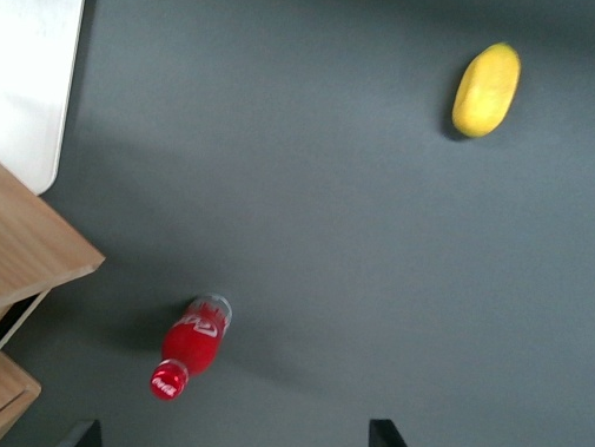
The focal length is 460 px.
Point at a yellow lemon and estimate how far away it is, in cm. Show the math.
Pixel: (486, 90)
Opposite edges: (461, 80), (512, 100)
Size in the image = sqrt((512 - 461)**2 + (100 - 80)**2) = 55 px
Actual size ~ 5.3 cm
Distance from the camera = focal length * actual size / size in the image = 460 * 5.3 / 55 = 44.3 cm
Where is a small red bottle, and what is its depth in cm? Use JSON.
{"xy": [189, 348], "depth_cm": 41.7}
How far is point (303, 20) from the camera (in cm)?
47.4
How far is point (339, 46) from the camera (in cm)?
47.7
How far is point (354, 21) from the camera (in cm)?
47.1
